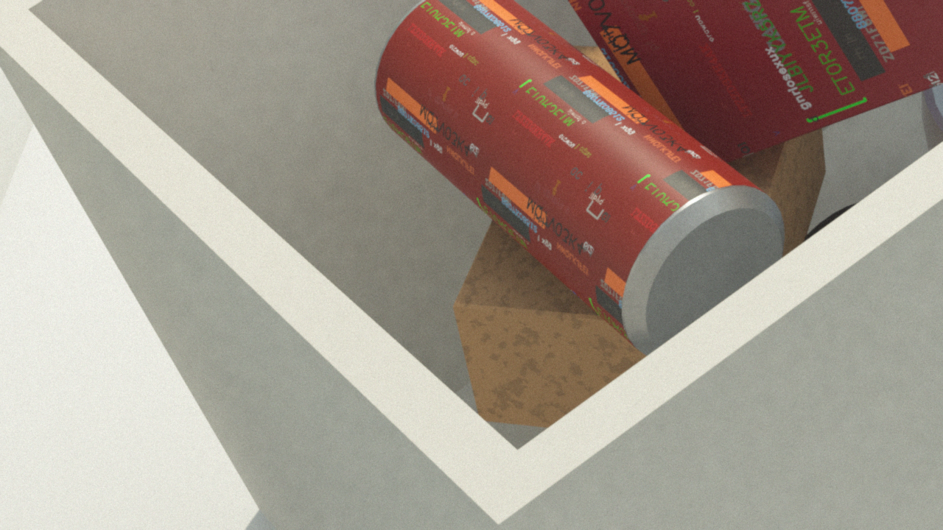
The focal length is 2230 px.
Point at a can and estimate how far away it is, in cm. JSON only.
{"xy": [575, 165], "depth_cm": 59.1}
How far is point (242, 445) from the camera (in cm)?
71.6
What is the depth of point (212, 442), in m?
0.826
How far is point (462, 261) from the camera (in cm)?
77.3
